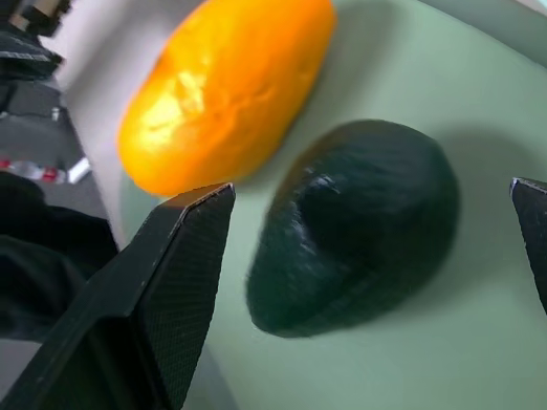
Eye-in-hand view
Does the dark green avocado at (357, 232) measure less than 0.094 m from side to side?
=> Yes
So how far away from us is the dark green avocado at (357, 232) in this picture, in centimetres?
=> Approx. 10.9 cm
